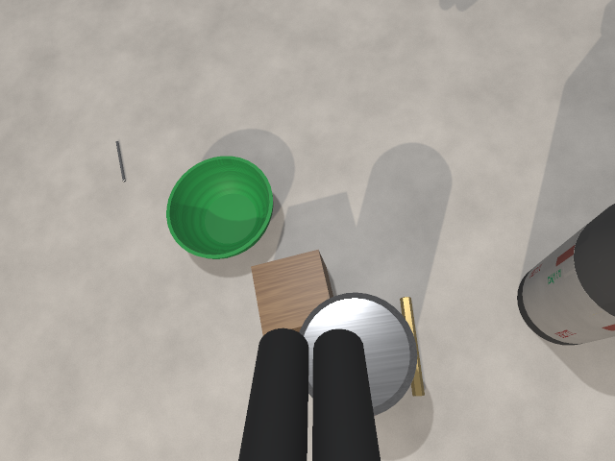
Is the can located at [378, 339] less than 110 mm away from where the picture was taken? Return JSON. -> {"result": false}
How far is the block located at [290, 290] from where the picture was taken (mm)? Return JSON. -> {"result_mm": 332}
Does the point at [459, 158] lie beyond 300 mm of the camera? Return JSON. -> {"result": true}
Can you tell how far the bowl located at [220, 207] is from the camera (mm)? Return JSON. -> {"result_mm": 417}
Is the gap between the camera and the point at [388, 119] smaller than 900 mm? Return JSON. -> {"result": true}
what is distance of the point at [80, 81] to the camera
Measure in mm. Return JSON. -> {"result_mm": 498}
